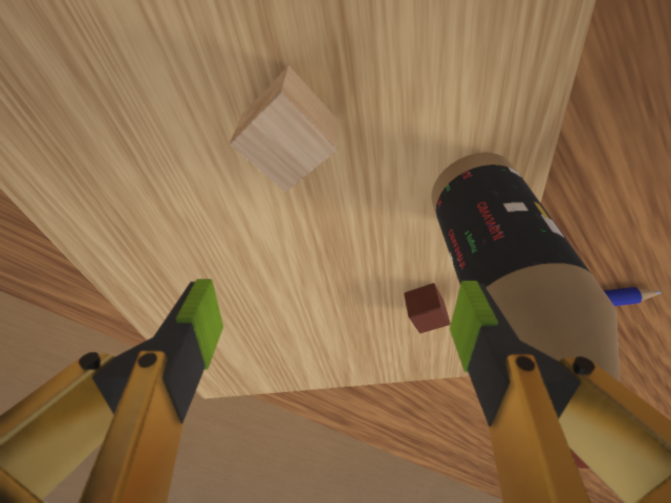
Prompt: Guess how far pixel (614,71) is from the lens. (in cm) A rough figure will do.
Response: 19

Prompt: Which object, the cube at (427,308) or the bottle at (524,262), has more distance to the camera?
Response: cube

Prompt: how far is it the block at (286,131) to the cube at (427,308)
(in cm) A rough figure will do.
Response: 19

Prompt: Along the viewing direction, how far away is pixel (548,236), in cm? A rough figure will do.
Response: 17

